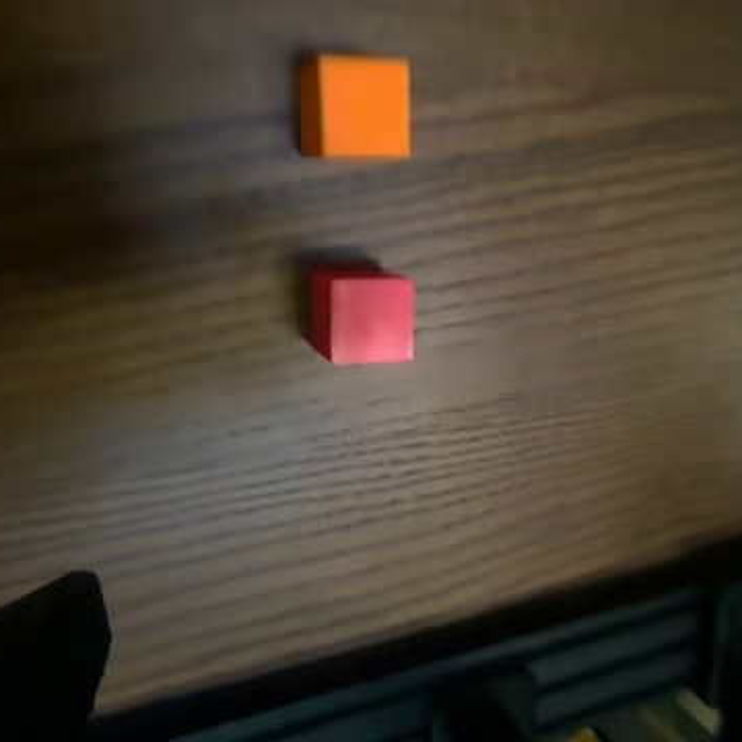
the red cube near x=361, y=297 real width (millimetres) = 31
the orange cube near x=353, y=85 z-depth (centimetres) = 18.1
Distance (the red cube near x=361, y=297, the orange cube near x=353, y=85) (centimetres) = 5.8
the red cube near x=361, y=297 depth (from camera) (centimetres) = 19.6
